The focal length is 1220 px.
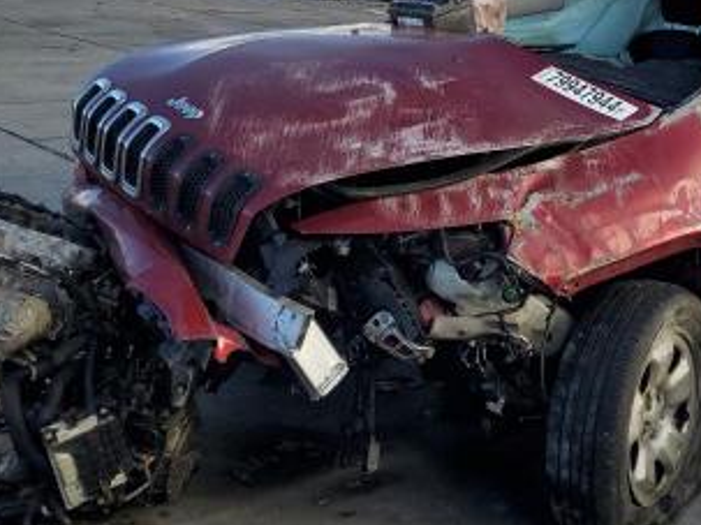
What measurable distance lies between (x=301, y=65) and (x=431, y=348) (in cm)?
98

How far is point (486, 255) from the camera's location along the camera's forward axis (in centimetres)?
322

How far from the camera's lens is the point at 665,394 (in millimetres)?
3502

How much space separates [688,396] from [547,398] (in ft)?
1.42

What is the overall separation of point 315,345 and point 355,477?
0.95 m

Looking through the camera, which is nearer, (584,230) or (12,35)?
(584,230)

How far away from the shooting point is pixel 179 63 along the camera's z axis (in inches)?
154

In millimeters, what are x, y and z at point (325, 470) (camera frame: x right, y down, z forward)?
(-77, 666, 3972)

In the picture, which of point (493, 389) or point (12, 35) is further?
point (12, 35)

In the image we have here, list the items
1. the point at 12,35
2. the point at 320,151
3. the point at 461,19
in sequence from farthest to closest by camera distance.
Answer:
1. the point at 12,35
2. the point at 461,19
3. the point at 320,151

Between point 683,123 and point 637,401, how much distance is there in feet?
2.72

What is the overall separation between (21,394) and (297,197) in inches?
35.2

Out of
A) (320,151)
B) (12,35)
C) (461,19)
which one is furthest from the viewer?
(12,35)

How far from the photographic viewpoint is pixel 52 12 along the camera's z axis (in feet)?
61.4

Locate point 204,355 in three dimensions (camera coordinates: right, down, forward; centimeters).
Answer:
(-37, 24, 324)

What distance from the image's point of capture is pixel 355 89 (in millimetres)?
3440

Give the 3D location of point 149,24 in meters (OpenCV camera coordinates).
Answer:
(-2.89, -3.46, 18.00)

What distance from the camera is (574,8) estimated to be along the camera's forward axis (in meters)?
5.04

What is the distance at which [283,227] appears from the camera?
10.8 ft

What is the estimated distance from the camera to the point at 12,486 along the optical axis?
3429mm

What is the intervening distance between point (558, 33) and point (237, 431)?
81.8 inches

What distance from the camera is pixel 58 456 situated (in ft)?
10.7

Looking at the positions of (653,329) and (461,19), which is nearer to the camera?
(653,329)
